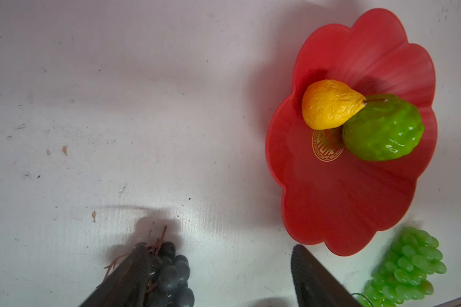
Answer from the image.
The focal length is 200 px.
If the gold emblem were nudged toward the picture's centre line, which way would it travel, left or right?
left
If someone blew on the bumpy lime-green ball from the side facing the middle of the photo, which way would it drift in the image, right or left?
right
